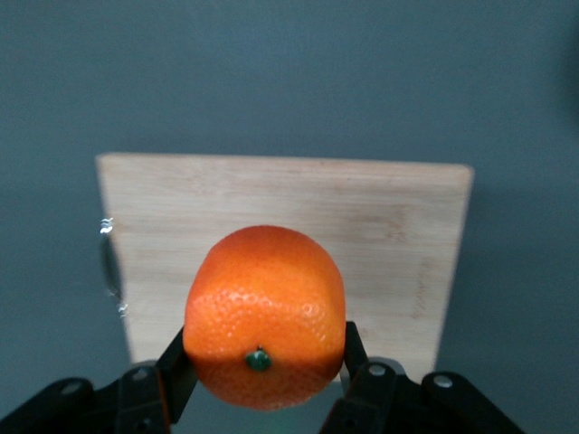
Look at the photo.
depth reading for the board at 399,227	31.7cm.
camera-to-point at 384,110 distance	29.8cm.
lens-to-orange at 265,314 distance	12.2cm.
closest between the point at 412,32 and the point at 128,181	The point at 412,32.
